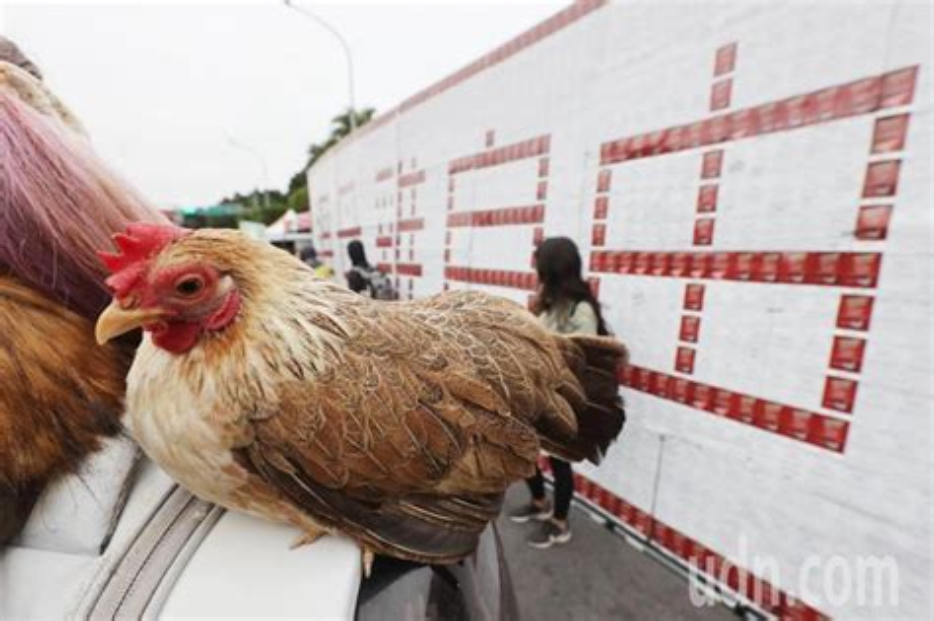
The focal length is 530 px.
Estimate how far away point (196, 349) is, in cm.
25.8
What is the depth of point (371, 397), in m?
0.282
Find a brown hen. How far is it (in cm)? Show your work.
Location: (345, 393)
Endpoints: (101, 334), (601, 452)
Size in pixels = √((601 − 101)² + (452 − 334)²) = 514 px
Physical size ≈ 27.0 cm
Depth = focal length × physical size / size in pixels = 530 × 27.0 / 514 = 27.8 cm
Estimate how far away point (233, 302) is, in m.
0.266
